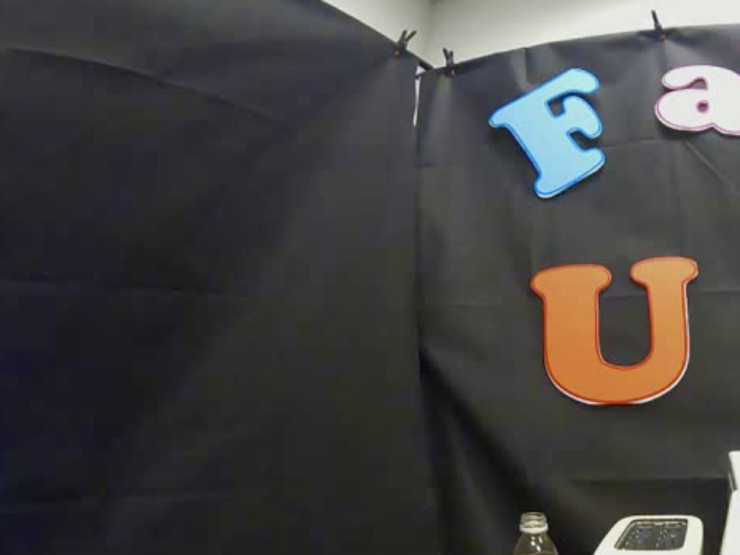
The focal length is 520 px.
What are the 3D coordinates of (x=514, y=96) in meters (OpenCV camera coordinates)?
(0.299, -0.496, 1.108)

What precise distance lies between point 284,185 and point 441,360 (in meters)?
0.481

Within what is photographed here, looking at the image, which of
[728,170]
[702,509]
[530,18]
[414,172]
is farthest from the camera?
[530,18]

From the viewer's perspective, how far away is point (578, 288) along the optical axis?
885 mm

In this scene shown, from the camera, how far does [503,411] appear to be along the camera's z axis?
0.887 metres

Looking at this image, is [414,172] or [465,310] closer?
[465,310]

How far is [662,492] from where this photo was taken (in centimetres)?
68.0

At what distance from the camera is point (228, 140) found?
0.850 m

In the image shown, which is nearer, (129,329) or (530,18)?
(129,329)

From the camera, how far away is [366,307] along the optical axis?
0.930 m

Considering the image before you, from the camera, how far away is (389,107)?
1.098m

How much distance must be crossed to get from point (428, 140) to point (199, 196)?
573 millimetres

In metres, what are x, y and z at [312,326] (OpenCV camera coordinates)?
(-0.099, 0.090, 0.860)

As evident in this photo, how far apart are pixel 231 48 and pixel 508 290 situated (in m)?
0.787

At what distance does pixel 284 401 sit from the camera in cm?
79.2

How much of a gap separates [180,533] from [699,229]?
41.36 inches

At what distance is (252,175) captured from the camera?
0.865 m

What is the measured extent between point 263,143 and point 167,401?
507 mm

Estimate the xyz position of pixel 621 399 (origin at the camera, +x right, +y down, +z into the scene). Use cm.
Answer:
(43.1, 23.8, 77.7)

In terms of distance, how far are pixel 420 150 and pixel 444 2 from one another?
113.8cm

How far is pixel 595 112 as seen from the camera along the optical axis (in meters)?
0.989

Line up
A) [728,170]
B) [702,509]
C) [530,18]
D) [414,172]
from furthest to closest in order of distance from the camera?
[530,18]
[414,172]
[728,170]
[702,509]

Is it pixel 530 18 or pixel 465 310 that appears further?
pixel 530 18
